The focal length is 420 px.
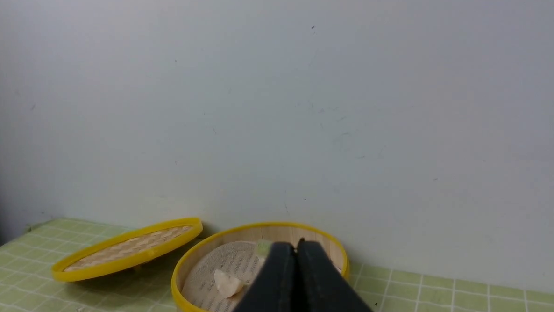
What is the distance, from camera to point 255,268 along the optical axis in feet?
2.225

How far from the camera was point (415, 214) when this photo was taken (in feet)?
2.136

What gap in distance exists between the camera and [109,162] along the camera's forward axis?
0.910m

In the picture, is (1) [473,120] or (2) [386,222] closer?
(1) [473,120]

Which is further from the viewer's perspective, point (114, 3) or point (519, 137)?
point (114, 3)

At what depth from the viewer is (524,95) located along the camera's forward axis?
1.761ft

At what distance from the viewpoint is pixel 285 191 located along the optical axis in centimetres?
74.1

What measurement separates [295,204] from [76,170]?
538mm

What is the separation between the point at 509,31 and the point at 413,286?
15.07 inches

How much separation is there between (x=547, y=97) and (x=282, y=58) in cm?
36.3

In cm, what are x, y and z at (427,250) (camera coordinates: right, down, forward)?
(23.6, 14.9, 66.2)

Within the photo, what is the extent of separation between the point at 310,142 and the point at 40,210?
77.6 cm

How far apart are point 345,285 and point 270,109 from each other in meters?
0.621

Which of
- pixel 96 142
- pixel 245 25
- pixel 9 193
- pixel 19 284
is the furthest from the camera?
pixel 9 193

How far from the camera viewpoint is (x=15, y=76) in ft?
3.112

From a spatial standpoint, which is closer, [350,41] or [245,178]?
[350,41]

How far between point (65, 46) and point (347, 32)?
577 millimetres

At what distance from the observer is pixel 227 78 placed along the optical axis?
0.716 metres

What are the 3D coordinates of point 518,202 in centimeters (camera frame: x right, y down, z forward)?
(33.2, 6.4, 58.1)

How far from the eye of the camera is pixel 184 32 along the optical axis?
0.723 metres

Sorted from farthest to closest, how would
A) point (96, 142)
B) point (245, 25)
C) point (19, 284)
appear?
point (96, 142)
point (19, 284)
point (245, 25)

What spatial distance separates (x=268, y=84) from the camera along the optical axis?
2.252 feet

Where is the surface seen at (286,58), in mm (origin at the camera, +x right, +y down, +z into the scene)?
(14, -150, 659)
